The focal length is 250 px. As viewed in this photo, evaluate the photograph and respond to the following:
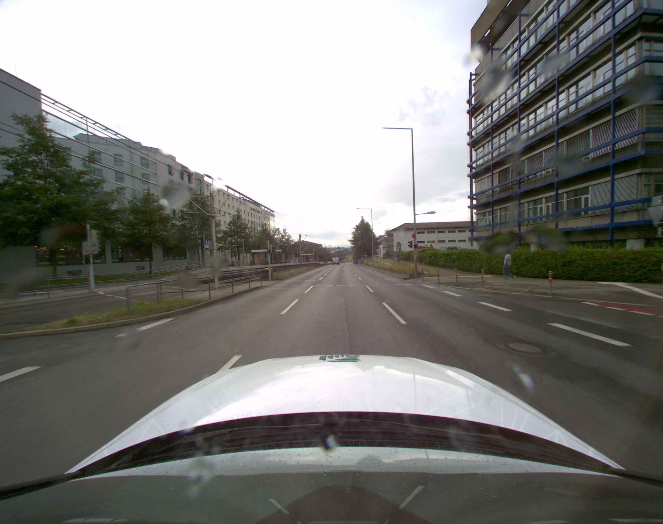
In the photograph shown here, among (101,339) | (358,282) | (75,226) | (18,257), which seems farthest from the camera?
(18,257)

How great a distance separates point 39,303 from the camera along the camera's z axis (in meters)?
11.2

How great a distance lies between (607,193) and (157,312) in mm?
25176

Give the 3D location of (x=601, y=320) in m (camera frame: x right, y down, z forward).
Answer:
(6.36, 1.43, 5.94)

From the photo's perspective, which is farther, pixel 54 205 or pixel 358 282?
pixel 54 205

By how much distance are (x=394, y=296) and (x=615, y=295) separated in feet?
26.0

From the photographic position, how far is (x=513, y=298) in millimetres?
9285

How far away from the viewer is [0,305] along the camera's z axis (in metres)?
10.5

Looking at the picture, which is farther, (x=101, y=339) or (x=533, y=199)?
(x=533, y=199)

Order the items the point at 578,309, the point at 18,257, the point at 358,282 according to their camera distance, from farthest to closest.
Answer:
1. the point at 18,257
2. the point at 358,282
3. the point at 578,309

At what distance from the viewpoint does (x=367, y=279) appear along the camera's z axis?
18.9 meters

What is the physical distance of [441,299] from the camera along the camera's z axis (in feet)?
30.0

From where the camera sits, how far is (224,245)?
58.6 m

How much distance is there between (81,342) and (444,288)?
12.9 metres

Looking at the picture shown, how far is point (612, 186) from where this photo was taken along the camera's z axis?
600 inches

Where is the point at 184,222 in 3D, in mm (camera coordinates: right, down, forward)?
(-28094, -6925, 45806)

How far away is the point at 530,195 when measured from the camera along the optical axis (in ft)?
73.1

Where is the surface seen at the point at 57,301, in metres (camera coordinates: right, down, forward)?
(-13.05, 1.90, 11.63)

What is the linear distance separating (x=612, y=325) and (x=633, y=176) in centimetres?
1602

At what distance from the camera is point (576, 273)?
45.9 ft

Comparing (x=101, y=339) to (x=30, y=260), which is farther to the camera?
(x=30, y=260)

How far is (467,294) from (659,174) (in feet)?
53.8

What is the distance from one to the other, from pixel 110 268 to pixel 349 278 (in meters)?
40.2
